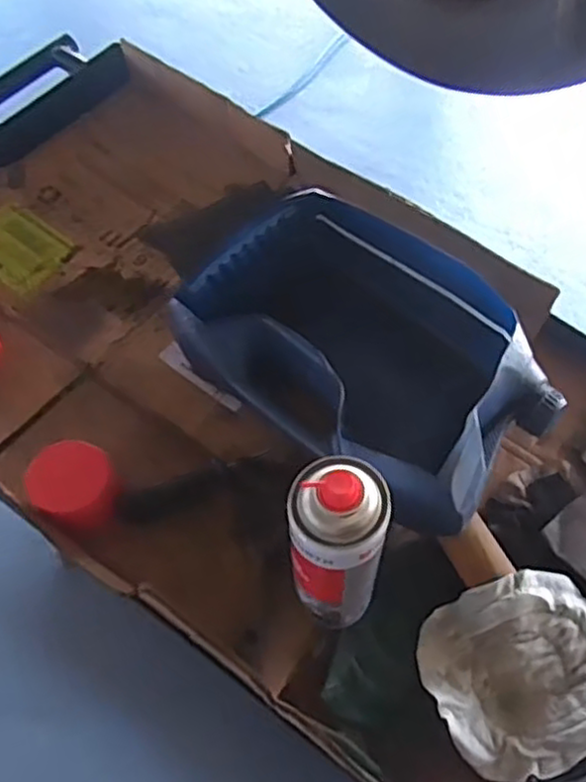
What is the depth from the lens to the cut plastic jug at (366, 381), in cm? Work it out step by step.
Edge pixels: (179, 289), (478, 508)
True size across the line of sight ≈ 34.0 cm
Size in the image = √((478 − 179)² + (508 − 289)²) = 371 px
Focal length ≈ 710 px
Depth = focal length × true size ÷ size in the image = 710 × 34.0 ÷ 371 = 65.1 cm
